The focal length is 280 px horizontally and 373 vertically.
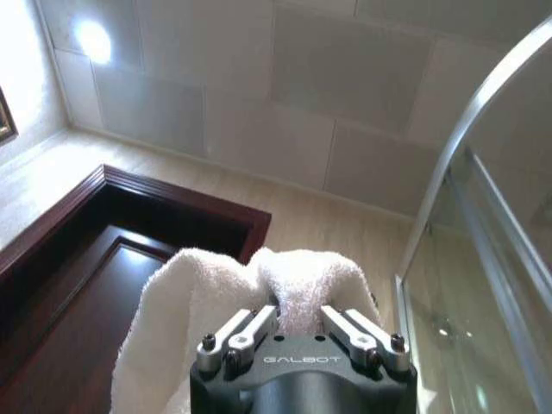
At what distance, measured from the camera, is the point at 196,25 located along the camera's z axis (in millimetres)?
1175

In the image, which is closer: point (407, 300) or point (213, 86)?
point (407, 300)

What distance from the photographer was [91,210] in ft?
3.943

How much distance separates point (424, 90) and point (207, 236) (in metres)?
0.988

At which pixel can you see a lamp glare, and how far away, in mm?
(93, 40), 1309 mm

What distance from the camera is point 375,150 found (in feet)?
4.029

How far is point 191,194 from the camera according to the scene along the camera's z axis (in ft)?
4.122

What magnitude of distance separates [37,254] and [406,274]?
1313mm

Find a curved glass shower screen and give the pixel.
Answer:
(483, 260)

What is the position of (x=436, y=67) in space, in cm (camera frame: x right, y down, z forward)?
(58.3, -39.5, 103.8)

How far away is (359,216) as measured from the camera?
4.287 ft

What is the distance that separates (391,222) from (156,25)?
123.6cm

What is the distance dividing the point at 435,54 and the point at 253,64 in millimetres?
700

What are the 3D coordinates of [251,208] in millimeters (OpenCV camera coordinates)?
(-123, -6, 1243)

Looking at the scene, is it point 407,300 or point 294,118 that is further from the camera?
point 294,118

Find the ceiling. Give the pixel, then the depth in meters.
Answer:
(259,78), 1.212 meters

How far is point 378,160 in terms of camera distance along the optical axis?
49.06 inches

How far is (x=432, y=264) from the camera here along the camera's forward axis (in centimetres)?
88.5

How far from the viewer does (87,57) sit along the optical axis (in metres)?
1.357

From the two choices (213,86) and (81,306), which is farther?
(213,86)
